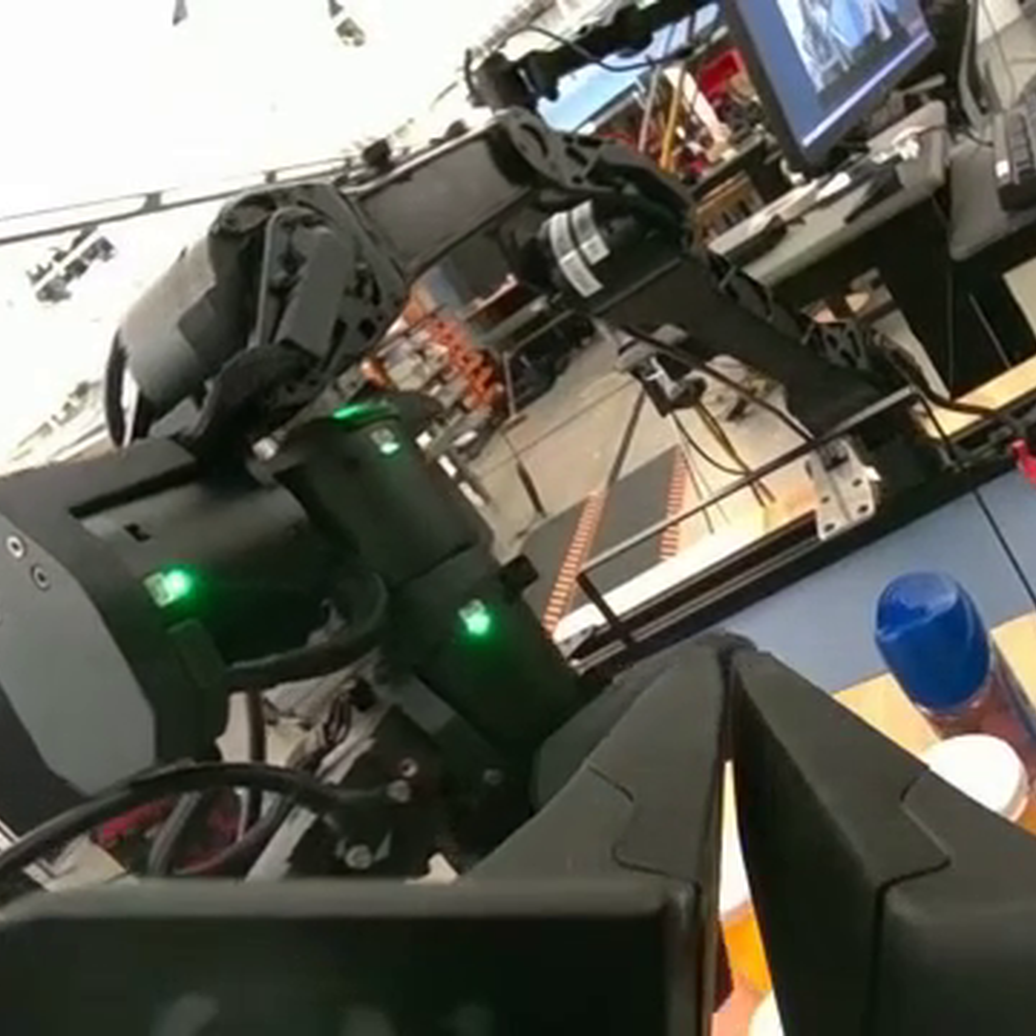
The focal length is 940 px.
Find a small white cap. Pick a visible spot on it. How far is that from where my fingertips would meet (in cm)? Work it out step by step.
Where the fingertips would meet: at (728, 689), depth ~ 11.0 cm
Small white cap: at (974, 761), depth ~ 33.9 cm
Ahead = object depth - fingertip depth = 33.9 - 11.0 = 22.9 cm
Right of the fingertips ~ 11.1 cm
Down from the fingertips ~ 6.7 cm
Distance = sqrt(ahead**2 + right**2 + down**2) = sqrt(22.9**2 + 11.1**2 + 6.7**2) = 26.3 cm
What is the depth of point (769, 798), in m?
0.082
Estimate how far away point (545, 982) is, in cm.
3.5
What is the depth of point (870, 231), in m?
1.065
